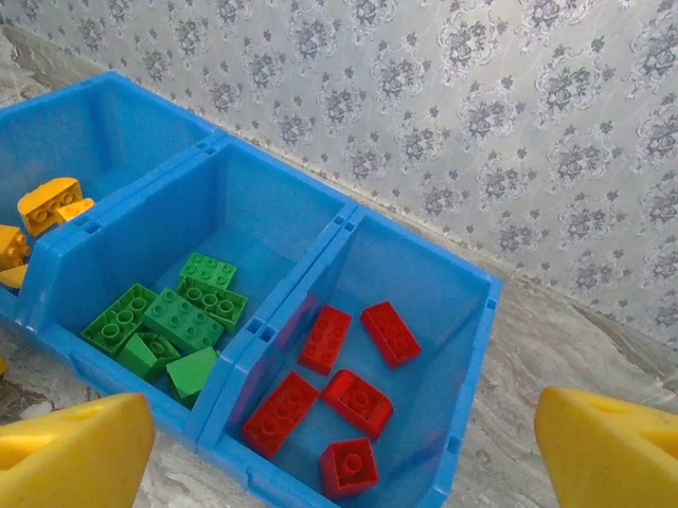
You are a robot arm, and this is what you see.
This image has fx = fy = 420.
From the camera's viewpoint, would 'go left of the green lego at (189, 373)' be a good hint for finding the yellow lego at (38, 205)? Yes
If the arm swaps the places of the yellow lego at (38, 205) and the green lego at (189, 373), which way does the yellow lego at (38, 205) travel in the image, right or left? Right
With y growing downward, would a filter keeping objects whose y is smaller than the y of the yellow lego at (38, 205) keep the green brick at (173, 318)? No
